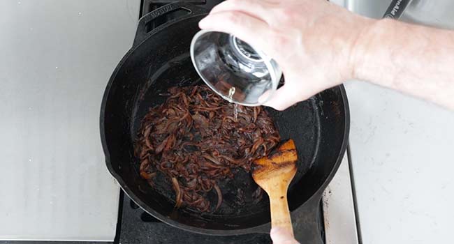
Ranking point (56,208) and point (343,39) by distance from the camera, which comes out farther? point (56,208)
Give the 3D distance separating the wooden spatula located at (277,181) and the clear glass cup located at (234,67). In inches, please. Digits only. 5.4
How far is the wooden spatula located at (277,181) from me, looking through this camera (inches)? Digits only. 27.5
